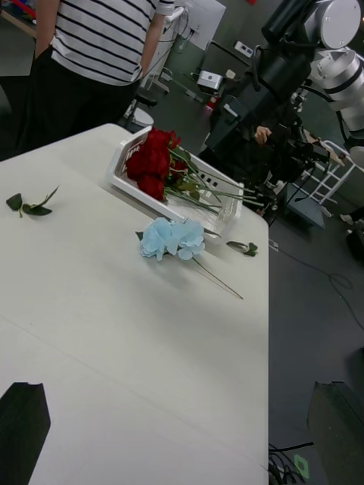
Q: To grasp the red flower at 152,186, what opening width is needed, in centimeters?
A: Around 5 centimeters
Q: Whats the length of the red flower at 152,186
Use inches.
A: Around 3 inches
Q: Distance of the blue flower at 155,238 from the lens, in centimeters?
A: Around 65 centimeters
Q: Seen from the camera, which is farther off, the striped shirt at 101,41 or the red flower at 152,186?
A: The striped shirt
